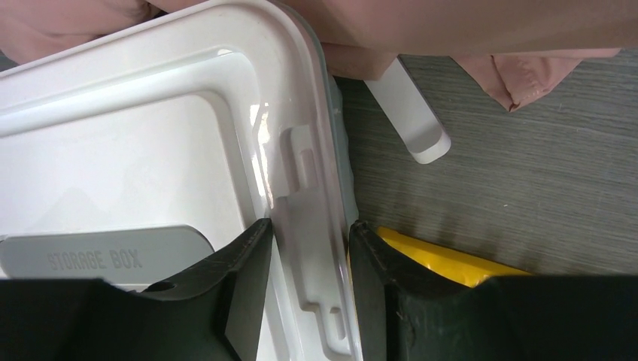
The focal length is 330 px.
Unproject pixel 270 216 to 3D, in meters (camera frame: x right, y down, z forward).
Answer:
(-0.020, 0.014, 0.144)

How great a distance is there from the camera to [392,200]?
281mm

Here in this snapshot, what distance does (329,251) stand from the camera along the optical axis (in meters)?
0.143

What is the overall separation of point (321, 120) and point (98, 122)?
11.2 centimetres

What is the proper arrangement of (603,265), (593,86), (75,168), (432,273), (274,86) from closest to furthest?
(432,273)
(274,86)
(75,168)
(593,86)
(603,265)

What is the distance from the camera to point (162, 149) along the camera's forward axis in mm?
151

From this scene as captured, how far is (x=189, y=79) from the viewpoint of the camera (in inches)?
5.57

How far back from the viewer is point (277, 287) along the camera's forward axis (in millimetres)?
154

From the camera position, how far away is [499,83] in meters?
0.231

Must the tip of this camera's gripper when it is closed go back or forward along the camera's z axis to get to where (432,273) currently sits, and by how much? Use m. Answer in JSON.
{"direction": "back", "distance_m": 0.068}

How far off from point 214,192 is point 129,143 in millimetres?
50

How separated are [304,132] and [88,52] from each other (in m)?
0.113

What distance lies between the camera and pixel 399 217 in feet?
0.929

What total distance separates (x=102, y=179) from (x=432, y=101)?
22.7 centimetres

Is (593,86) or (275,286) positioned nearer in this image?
(275,286)

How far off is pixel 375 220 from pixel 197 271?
223mm

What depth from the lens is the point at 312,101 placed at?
0.133 meters

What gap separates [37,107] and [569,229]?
35.6 cm

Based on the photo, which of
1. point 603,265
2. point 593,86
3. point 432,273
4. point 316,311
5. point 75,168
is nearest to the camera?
point 432,273

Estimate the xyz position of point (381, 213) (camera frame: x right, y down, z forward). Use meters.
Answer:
(0.058, 0.026, 0.288)

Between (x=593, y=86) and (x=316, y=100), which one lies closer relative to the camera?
(x=316, y=100)

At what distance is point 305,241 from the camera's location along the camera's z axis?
0.144m

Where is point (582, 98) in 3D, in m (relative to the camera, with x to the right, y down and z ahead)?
(0.185, -0.059, 0.223)

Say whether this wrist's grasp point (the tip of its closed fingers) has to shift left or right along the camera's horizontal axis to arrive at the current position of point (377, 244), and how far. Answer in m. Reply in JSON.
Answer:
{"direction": "right", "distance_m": 0.023}

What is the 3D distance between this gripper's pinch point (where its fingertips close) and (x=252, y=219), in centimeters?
2.6

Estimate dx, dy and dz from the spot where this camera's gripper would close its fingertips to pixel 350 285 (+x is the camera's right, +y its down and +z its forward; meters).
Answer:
(0.019, 0.029, 0.001)
